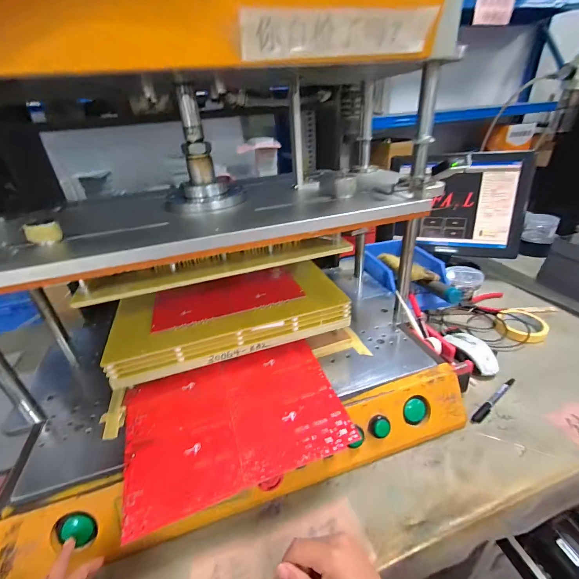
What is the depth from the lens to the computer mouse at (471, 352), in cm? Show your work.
Edge pixels: (454, 333), (493, 377)
Physical size parallel to the image plane ≈ 12.0 cm
Apparent size = sqrt((493 - 454)^2 + (377 - 333)^2) = 59 px
Focal length ≈ 300 px
Distance = focal length * physical size / apparent size = 300 * 12.0 / 59 = 61.0 cm
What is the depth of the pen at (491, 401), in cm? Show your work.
Edge pixels: (514, 378), (472, 423)
Physical size parallel to the image plane ≈ 10.9 cm
Apparent size = sqrt((514 - 472)^2 + (423 - 378)^2) = 62 px
Distance = focal length * physical size / apparent size = 300 * 10.9 / 62 = 52.7 cm
